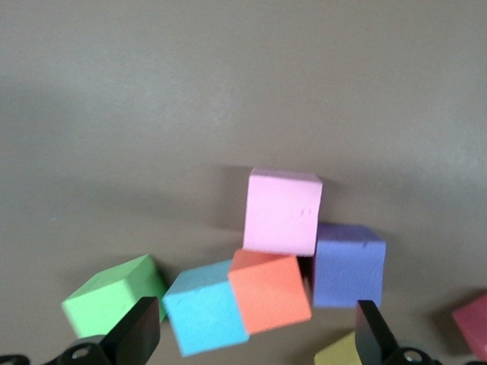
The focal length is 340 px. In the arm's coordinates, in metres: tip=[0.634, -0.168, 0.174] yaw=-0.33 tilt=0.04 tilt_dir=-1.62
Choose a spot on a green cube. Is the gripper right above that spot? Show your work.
Green cube: at (112, 294)
Where the gripper would land: (265, 245)
Offset right in the image: about -0.133 m
Offset up in the image: about -0.043 m
Image right, in the arm's axes = (cos(yaw), sin(yaw)) = (cos(-0.33), sin(-0.33)) = (0.946, -0.324)
Image up, in the arm's axes = (-sin(yaw), cos(yaw)) = (0.324, 0.946)
Move = offset right * image right + offset up * image up = -0.133 * (0.946, -0.324) + (-0.043) * (0.324, 0.946) = (-0.140, 0.002) m
Goal = tip + move = (0.634, -0.168) + (-0.140, 0.002) = (0.494, -0.166) m
Length of the move = sqrt((-0.140)^2 + 0.002^2) = 0.140 m
Lined up (within 0.02 m)? 0.140 >= 0.02, so no
